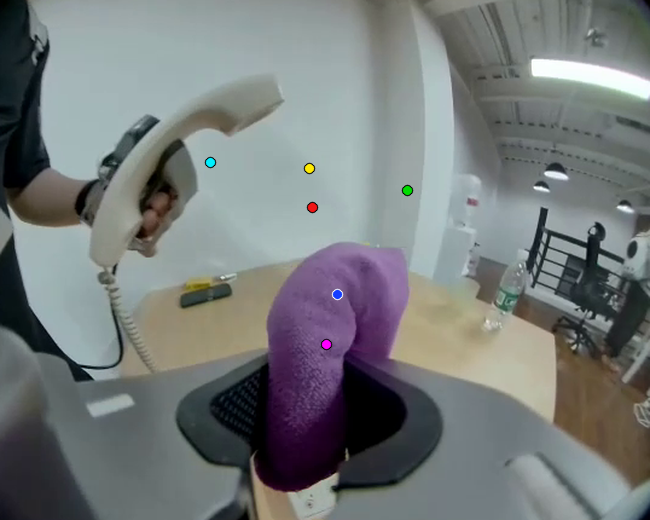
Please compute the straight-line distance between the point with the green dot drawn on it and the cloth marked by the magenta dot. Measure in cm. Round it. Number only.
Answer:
117
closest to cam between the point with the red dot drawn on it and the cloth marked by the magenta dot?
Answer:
cloth marked by the magenta dot
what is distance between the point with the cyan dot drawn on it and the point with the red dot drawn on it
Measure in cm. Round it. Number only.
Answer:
47
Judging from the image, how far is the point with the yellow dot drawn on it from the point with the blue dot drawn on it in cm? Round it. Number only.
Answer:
81
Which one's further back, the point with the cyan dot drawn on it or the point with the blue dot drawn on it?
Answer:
point with the cyan dot drawn on it
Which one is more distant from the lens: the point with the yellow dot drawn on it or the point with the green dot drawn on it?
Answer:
point with the green dot drawn on it
